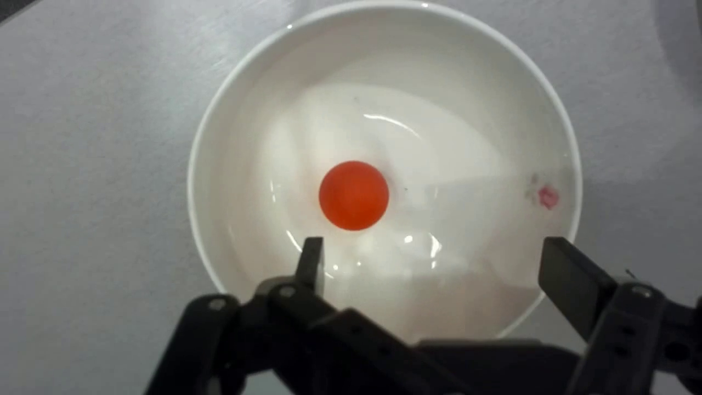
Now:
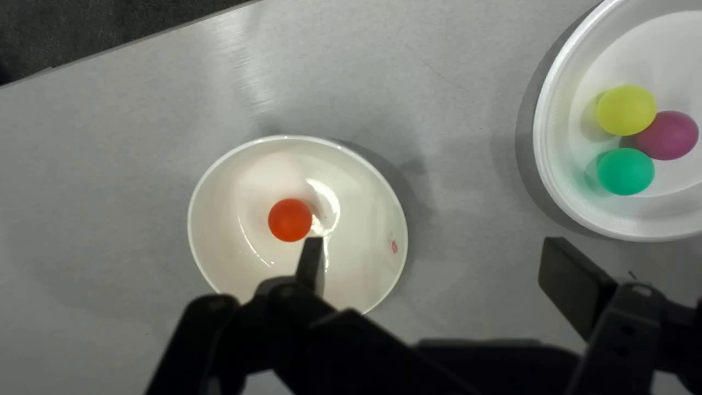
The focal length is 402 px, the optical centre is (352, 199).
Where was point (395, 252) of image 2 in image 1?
[551, 207]
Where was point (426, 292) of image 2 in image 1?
hidden
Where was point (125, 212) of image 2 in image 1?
[109, 235]
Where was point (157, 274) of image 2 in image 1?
[164, 324]
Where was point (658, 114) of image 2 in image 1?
out of view
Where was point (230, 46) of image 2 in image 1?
out of view
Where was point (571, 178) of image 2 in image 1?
out of view
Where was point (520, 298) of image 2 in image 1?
out of view
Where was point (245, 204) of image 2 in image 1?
[281, 184]
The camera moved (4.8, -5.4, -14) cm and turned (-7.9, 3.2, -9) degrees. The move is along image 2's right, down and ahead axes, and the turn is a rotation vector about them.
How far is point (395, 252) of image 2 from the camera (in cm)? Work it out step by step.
In image 1: (551, 207)
Lens distortion: small
Without the rotation = (551, 207) rotated by (7.9, -3.2, 9) degrees = (525, 181)
Parallax in x = 525 − 395 = 130 px
Pixels from centre = 525 − 352 = 173 px
Depth = (focal length × move right − pixels from centre × move ahead) / parallax = (402 × 4.8 − 173 × (-14)) / 130 = (1929.6 − (-2422)) / 130 = 4351.6 / 130 = 33.5 cm
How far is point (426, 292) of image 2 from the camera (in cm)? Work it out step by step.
In image 1: hidden, so can't triangulate
Depth ≈ 42.3 cm
